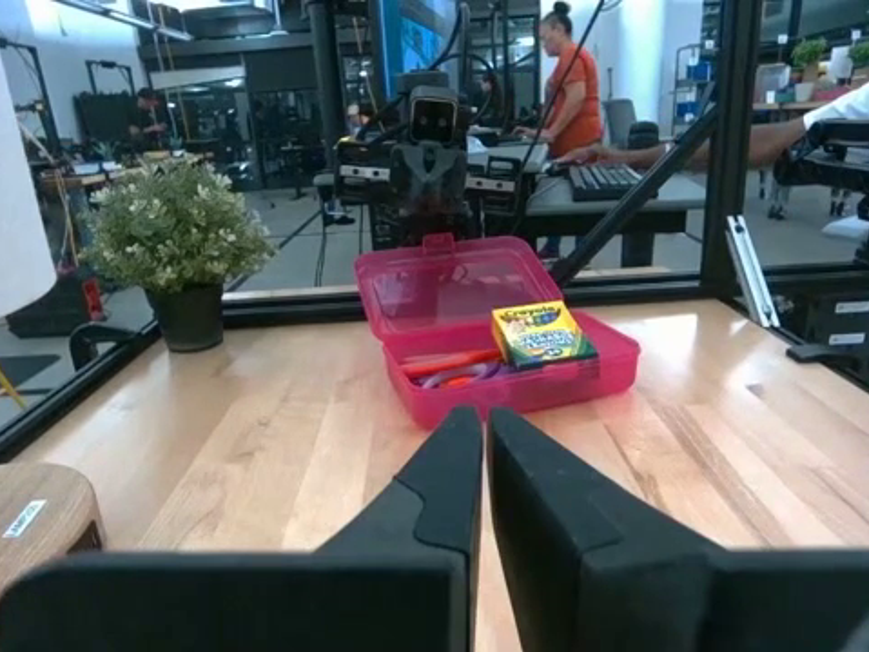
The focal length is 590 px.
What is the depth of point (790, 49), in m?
4.183
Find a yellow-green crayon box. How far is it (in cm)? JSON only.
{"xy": [541, 338], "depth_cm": 52.6}
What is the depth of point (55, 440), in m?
0.508
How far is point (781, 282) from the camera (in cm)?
74.5
